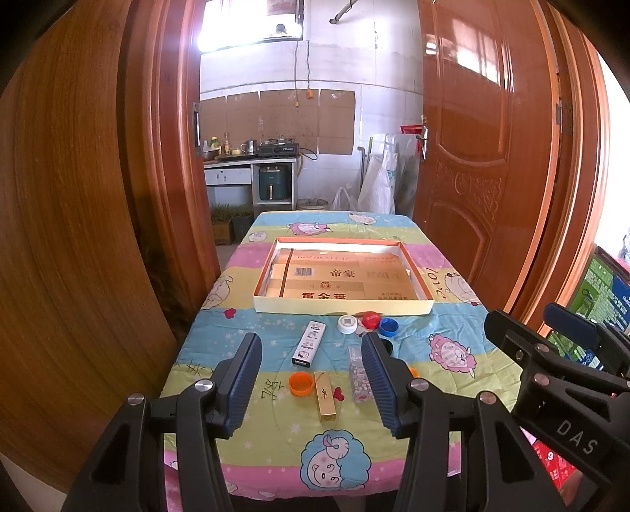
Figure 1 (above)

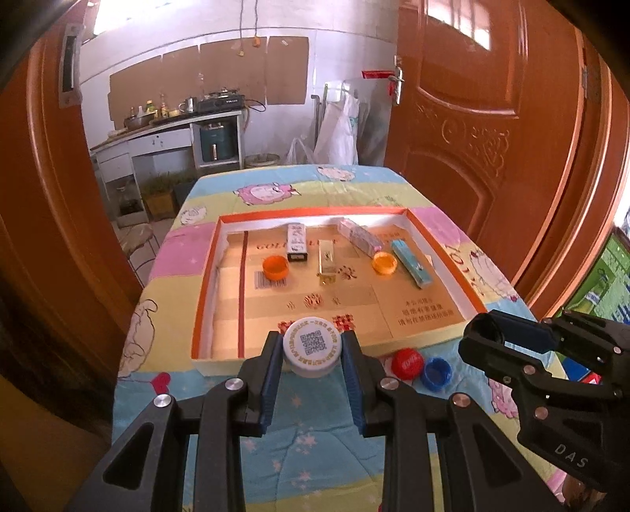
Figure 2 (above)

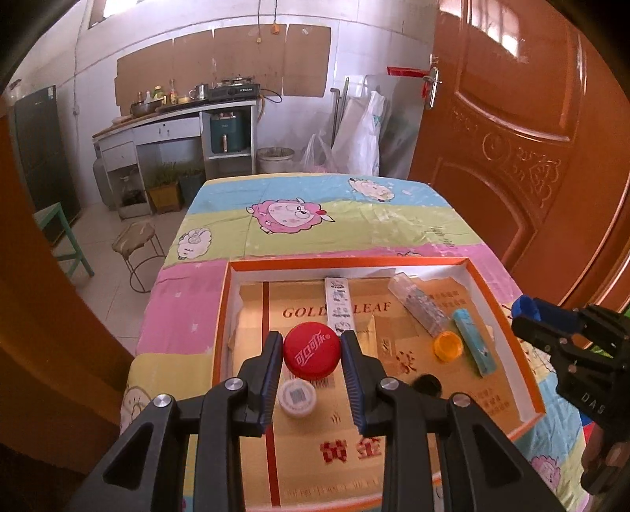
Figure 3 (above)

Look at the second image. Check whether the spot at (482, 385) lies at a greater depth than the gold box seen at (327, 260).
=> Nope
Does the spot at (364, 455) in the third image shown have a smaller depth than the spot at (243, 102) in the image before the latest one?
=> Yep
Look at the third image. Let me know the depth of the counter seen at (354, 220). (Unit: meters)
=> 0.370
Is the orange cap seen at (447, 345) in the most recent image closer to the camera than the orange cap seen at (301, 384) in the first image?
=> Yep
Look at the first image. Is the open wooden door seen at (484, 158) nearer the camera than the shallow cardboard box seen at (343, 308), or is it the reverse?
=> shallow cardboard box
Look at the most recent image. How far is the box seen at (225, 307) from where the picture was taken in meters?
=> 0.209
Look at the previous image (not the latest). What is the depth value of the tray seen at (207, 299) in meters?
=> 0.233
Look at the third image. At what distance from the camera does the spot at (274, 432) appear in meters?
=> 0.155
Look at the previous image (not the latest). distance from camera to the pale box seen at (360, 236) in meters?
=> 0.316
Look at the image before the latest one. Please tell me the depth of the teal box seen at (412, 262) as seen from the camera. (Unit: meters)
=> 0.292
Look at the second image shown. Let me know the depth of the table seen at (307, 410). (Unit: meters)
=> 0.176
